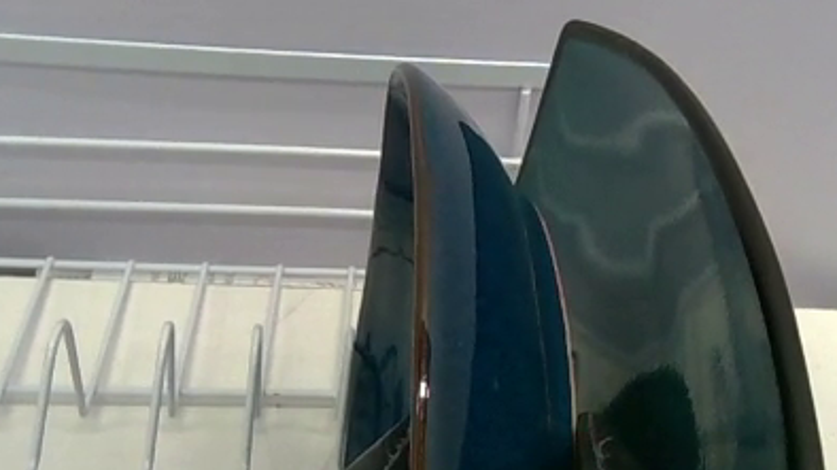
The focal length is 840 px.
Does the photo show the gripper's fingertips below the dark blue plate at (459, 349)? Yes
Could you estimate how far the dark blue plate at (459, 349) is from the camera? 0.119 m
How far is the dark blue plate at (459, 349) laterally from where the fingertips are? Left 0.005 m
